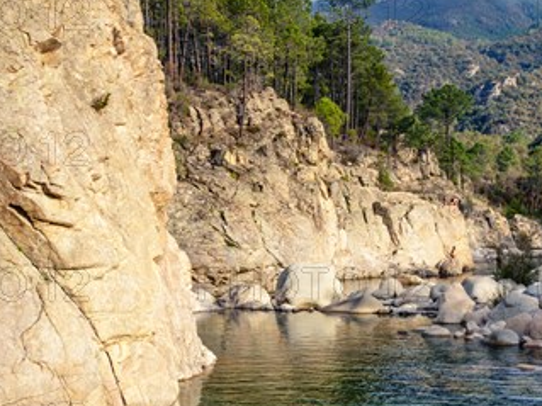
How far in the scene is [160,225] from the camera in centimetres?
3475

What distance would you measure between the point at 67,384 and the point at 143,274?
5229mm

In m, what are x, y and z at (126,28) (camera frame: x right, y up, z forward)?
(-5.87, 7.18, 35.69)

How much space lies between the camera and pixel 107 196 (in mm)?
25796

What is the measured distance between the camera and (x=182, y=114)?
3108 inches

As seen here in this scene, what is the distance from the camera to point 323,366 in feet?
125

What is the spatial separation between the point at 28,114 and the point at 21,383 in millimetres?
6880

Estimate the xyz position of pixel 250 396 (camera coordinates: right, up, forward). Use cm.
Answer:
(-73, -712, 3161)

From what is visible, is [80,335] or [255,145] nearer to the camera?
[80,335]

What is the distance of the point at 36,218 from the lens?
22.4 metres

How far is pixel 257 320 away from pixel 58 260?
33999mm

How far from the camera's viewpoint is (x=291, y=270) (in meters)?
65.2

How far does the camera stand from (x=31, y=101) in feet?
76.0

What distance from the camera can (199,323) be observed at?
53.6m

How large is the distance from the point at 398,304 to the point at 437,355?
21.0 m

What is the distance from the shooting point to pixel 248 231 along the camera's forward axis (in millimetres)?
73977

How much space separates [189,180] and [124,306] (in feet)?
165

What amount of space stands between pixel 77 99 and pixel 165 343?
788cm

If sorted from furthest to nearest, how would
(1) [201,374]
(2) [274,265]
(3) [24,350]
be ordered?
(2) [274,265], (1) [201,374], (3) [24,350]

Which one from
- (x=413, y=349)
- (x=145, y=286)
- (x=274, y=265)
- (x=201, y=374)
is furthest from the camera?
(x=274, y=265)

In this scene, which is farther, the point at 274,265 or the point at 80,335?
the point at 274,265

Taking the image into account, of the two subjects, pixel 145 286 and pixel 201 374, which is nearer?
pixel 145 286

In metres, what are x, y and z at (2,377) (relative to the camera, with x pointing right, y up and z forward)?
(-6.16, -4.05, 20.52)
